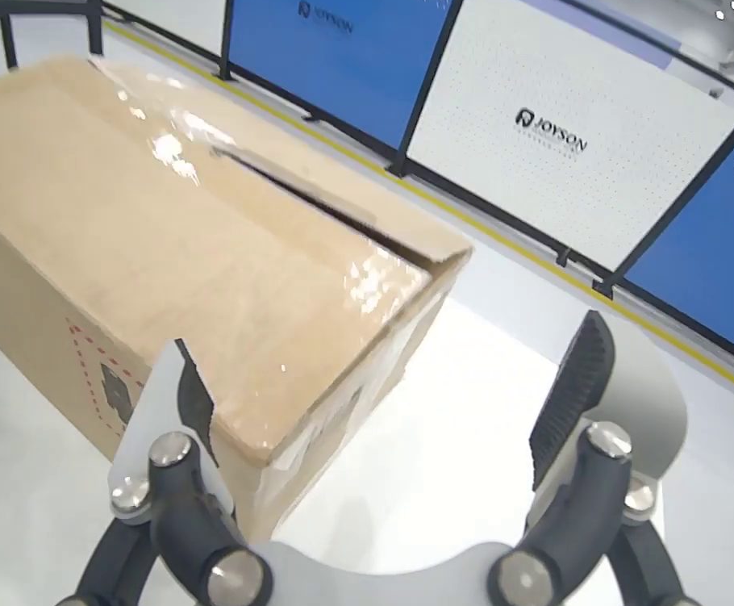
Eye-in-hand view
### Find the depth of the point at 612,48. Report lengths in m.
1.703 m

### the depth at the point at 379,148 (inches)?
100.1 in

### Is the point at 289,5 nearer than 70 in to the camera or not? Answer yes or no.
No

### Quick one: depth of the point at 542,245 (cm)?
232.9 cm

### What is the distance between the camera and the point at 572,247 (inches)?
88.4 in

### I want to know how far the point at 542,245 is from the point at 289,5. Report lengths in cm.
217.8 cm

